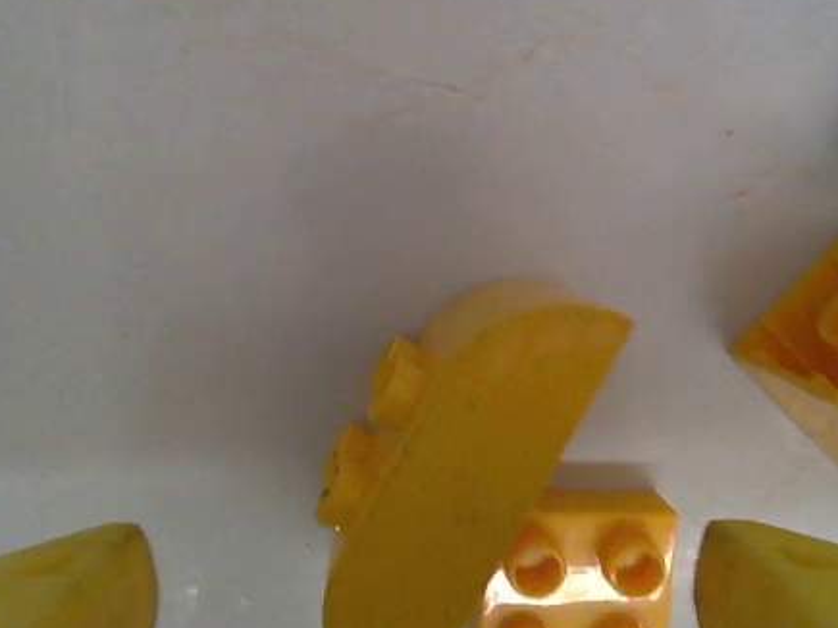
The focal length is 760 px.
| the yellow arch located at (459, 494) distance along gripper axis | 0.6 centimeters |
